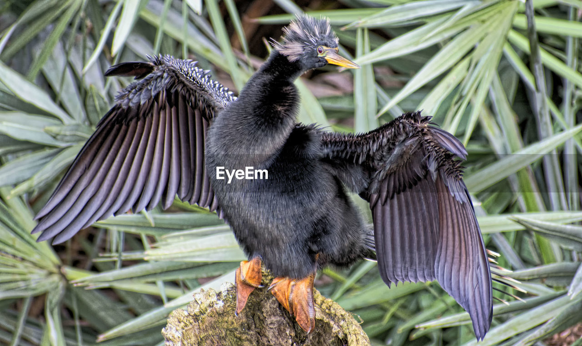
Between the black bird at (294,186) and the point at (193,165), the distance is twenty-one centimetres.
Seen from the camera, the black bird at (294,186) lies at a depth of ninety-eight centimetres.
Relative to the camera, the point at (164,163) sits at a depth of one hundred twelve centimetres.
